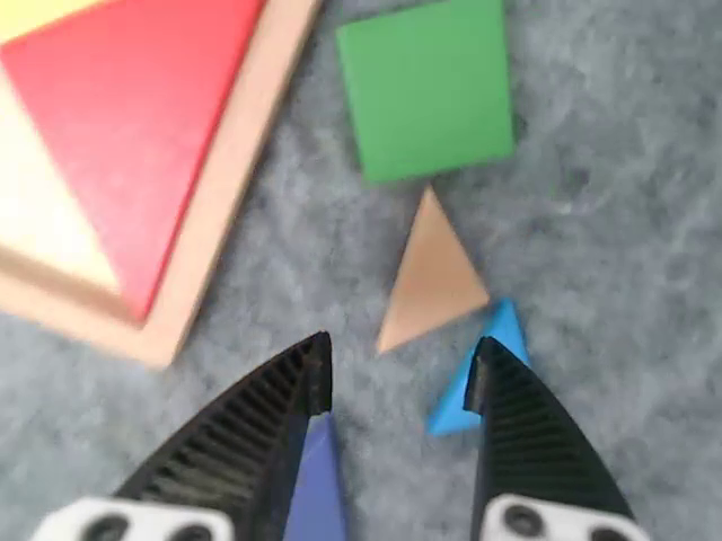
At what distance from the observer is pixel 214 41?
0.369 feet

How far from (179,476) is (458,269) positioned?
0.085 metres

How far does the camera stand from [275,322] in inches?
5.80

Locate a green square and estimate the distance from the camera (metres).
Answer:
(428, 85), 0.117 metres

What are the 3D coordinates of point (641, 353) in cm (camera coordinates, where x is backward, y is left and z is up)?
(-15.0, -7.9, -2.4)

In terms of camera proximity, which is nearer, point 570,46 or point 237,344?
point 570,46

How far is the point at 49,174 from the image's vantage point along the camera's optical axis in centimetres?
13.0

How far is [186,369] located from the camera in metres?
0.153

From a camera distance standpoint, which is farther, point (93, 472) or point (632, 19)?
point (93, 472)

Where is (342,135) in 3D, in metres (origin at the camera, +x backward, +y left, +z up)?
(-0.127, 0.008, 0.034)

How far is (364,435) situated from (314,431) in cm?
1.6

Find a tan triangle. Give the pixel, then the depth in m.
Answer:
(434, 283), 0.138 m

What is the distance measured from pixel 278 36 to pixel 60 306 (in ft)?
0.298

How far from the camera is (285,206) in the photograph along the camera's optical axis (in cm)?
13.4

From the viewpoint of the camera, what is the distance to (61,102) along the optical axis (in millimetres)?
117

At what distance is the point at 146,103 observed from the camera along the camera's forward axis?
117 millimetres

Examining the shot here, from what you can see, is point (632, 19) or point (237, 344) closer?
point (632, 19)

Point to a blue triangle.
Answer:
(457,413)

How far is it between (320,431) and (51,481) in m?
0.095

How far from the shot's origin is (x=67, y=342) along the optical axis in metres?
0.149
